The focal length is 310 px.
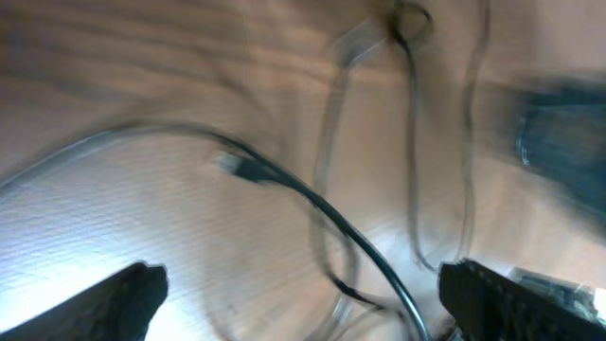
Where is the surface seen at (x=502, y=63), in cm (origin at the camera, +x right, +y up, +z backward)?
(35.8, 19.4, -55.4)

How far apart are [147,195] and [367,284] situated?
0.844ft

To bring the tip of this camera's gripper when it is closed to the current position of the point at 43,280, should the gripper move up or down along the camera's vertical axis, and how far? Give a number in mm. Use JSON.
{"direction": "down", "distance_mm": 24}

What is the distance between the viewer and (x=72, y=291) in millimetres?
167

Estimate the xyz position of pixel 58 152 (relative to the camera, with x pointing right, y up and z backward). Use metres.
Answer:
(-0.128, 0.010, -0.158)

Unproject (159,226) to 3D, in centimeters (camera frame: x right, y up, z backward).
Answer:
(-9.3, -3.6, -19.4)

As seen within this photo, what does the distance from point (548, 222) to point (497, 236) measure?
1.008ft

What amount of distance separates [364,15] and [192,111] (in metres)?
0.20

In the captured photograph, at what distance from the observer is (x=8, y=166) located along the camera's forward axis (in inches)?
5.76

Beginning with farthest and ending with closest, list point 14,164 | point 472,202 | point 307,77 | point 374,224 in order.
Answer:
point 472,202, point 374,224, point 307,77, point 14,164

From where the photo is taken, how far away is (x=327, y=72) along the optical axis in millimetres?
275

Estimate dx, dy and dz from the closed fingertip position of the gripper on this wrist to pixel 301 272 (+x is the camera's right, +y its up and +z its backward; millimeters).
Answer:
(-3, -58, -184)

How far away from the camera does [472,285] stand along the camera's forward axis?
0.264 ft

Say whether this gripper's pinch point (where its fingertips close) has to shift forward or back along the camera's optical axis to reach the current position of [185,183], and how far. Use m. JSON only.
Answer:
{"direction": "forward", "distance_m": 0.107}

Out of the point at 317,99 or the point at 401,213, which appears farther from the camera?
the point at 401,213

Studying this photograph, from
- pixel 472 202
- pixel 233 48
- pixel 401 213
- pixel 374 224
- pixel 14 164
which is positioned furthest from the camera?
pixel 472 202

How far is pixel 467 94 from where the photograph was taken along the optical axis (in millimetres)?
470

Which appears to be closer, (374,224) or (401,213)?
(374,224)

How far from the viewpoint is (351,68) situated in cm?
29.6

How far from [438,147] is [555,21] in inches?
20.48

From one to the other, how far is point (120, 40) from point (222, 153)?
0.292 ft

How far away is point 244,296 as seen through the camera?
24.1 cm

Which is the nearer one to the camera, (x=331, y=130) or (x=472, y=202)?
(x=331, y=130)

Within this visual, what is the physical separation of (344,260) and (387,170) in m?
0.11

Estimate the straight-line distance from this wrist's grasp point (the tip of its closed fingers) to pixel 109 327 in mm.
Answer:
51

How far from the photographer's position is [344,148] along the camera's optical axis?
0.985 ft

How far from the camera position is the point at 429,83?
1.291 feet
